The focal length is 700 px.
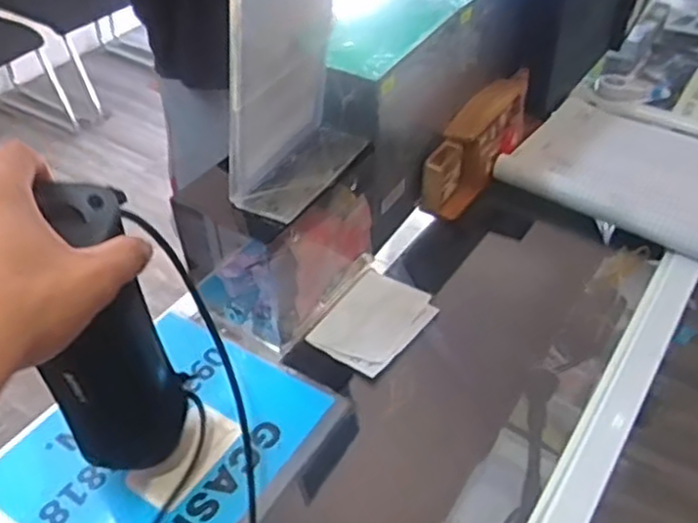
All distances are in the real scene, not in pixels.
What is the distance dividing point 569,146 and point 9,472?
26.25 inches

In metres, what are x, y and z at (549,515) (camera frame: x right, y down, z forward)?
(0.151, 0.192, 0.520)

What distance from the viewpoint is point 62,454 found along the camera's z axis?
0.551m

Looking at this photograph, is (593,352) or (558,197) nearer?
(558,197)

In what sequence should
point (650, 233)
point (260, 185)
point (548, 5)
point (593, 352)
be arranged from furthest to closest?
1. point (593, 352)
2. point (548, 5)
3. point (650, 233)
4. point (260, 185)

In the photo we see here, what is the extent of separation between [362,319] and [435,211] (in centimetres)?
16.0

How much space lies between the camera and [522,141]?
0.856 m

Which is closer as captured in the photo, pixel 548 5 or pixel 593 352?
pixel 548 5

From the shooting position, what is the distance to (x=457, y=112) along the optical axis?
2.547ft

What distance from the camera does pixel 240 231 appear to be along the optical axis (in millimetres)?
579

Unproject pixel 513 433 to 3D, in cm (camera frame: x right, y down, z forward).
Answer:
(24.3, 25.4, 101.8)

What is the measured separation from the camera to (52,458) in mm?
548

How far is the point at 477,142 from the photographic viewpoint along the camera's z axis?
744mm

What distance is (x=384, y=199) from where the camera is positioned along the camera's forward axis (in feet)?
2.251

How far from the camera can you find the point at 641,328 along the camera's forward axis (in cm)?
64.1

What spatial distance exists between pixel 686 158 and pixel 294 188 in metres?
0.520

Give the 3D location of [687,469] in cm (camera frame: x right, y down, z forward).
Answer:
(83.4, 51.4, 168.2)

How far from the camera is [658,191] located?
29.82 inches

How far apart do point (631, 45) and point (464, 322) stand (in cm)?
73.6

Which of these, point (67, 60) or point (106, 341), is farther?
point (67, 60)

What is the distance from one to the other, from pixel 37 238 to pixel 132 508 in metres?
0.267

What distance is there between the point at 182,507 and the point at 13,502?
0.400ft

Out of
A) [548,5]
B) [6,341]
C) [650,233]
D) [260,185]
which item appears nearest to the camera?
[6,341]
